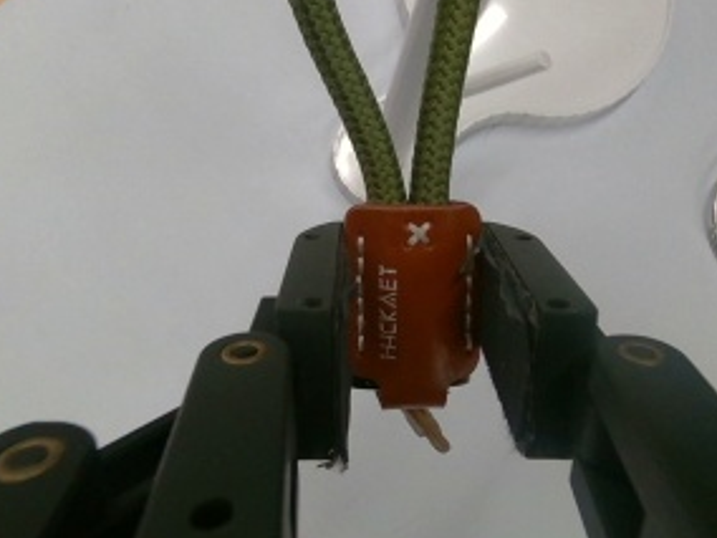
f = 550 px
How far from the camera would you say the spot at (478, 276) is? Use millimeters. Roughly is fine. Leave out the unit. 105
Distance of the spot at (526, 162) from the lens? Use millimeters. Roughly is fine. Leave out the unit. 318
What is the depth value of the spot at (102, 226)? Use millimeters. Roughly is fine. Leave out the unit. 291
